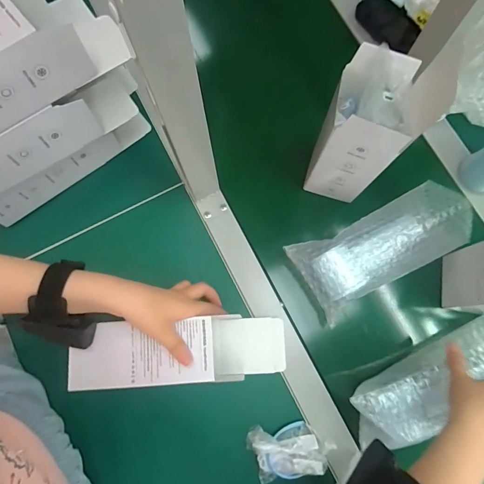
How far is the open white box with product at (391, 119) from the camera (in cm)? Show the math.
Endpoints: (304, 189), (460, 40)
Actual size ≈ 25.5 cm
Apparent size = √((460 − 304)² + (189 − 40)²) = 216 px
Focal length ≈ 360 px
Distance from the camera = focal length × actual size ÷ apparent size = 360 × 25.5 ÷ 216 = 42.5 cm
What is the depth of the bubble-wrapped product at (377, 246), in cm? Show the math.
Endpoints: (309, 289), (464, 197)
Actual size ≈ 22.8 cm
Apparent size = √((464 − 309)² + (289 − 197)²) = 180 px
Distance from the camera = focal length × actual size ÷ apparent size = 360 × 22.8 ÷ 180 = 45.6 cm
